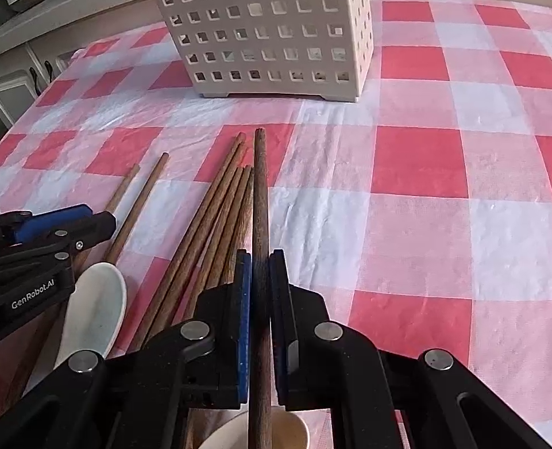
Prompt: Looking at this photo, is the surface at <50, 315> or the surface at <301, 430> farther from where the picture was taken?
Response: Farther: the surface at <50, 315>

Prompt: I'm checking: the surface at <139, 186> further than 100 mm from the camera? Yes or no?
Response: Yes.

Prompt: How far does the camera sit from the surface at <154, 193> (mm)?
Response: Its depth is about 229 mm.

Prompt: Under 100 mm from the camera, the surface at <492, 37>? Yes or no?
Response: No.

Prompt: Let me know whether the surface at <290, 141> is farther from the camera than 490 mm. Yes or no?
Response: No.

